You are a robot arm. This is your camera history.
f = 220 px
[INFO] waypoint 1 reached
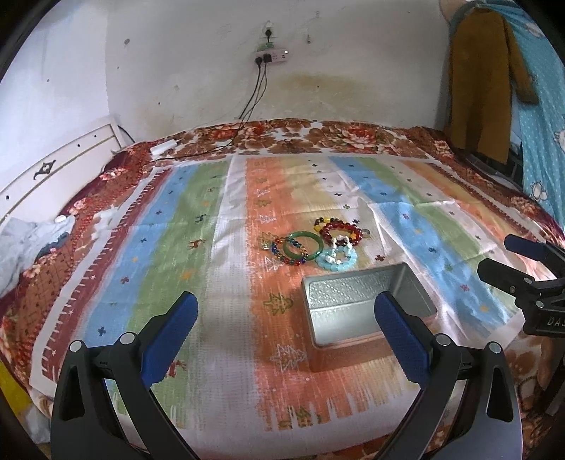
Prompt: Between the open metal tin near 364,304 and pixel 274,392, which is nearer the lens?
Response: Pixel 274,392, by the look of it.

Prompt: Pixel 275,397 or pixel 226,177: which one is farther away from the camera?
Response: pixel 226,177

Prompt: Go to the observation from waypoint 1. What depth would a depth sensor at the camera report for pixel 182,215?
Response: Pixel 182,215 sits about 46.9 centimetres away.

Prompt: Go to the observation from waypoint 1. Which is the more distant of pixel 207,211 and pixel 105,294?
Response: Pixel 207,211 sits farther back.

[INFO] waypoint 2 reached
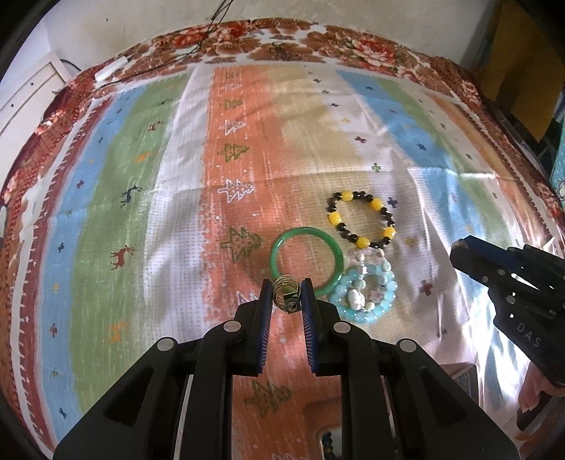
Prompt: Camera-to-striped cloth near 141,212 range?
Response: Around 21.3 centimetres.

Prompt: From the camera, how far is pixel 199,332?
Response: The camera is 16.5 centimetres from pixel 199,332.

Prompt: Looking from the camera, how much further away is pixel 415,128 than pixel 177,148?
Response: My estimate is 8.6 centimetres.

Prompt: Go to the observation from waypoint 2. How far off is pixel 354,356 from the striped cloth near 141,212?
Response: Just about 25.3 centimetres.

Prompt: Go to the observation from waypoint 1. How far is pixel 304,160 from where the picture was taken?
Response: The camera is 76.8 centimetres from pixel 304,160.

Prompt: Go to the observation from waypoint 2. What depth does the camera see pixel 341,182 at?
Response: Estimated at 25.7 centimetres.

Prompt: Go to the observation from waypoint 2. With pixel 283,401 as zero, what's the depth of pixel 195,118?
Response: 15.9 centimetres, approximately.

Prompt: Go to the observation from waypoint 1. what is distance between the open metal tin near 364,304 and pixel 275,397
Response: approx 16.9 centimetres

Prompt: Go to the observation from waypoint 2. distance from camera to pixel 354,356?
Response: 6.0 centimetres from the camera.

